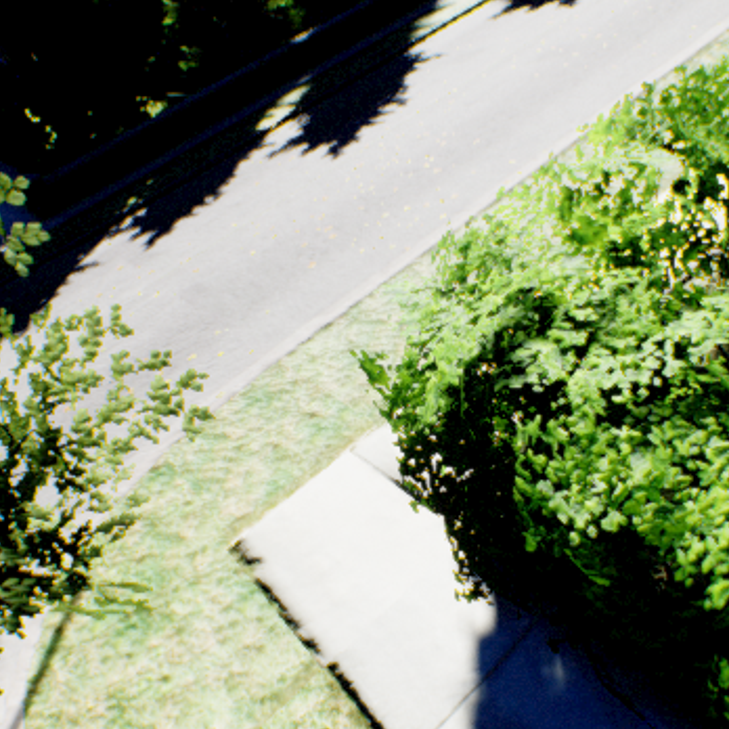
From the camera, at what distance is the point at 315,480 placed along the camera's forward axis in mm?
5513

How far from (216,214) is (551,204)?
29.7 ft

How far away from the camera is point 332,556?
4.79 m

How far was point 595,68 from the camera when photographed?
10.8 metres

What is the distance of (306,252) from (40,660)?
19.7 feet

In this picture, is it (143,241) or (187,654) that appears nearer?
(187,654)

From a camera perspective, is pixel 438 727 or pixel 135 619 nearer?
pixel 438 727

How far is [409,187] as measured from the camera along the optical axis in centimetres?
994

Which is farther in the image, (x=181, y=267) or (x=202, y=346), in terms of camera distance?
(x=181, y=267)

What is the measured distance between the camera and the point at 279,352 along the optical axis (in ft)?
24.3

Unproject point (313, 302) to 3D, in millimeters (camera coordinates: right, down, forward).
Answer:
(-587, -732, 8302)

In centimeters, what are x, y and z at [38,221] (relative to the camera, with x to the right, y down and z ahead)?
(-770, -338, 1724)

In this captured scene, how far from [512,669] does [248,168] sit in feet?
40.5

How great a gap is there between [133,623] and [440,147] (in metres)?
8.28

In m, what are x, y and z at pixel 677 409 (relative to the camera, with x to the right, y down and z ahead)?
(1.19, 0.17, 2.43)

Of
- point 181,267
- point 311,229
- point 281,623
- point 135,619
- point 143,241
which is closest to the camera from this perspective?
point 281,623

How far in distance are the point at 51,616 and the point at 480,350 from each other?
14.1 ft

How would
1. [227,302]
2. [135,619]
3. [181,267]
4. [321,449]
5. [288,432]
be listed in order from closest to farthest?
[135,619]
[321,449]
[288,432]
[227,302]
[181,267]

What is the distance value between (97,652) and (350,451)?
2369 millimetres

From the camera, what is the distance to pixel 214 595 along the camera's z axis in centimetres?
497

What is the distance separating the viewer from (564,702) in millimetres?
3302

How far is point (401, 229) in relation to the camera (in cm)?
894

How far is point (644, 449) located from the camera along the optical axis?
243 centimetres
